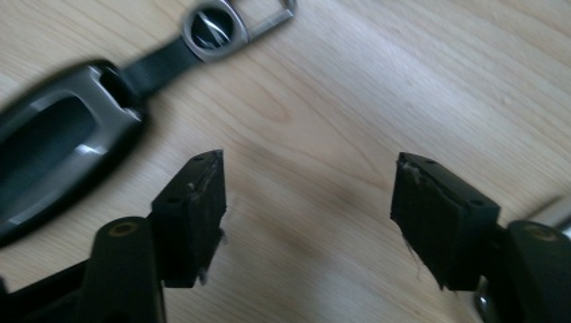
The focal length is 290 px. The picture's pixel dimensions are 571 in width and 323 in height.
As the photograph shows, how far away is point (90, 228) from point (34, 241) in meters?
0.024

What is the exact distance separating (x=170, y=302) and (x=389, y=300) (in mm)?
96

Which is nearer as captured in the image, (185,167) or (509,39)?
(185,167)

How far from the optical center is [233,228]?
123 mm

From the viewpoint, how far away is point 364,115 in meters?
0.119

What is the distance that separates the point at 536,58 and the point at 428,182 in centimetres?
9.1

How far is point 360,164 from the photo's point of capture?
0.122 metres

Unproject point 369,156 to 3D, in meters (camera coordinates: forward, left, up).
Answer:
(0.122, -0.035, 0.002)

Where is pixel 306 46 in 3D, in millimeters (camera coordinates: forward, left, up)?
(115, -8, 45)

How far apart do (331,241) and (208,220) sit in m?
0.065

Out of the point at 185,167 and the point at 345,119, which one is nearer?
the point at 185,167

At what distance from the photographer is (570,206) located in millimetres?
117

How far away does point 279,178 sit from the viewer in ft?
0.397

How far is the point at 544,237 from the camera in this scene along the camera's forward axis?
6.1 centimetres

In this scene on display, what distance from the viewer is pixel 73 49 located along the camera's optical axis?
0.111 metres

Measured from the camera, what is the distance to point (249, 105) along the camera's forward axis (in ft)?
0.383
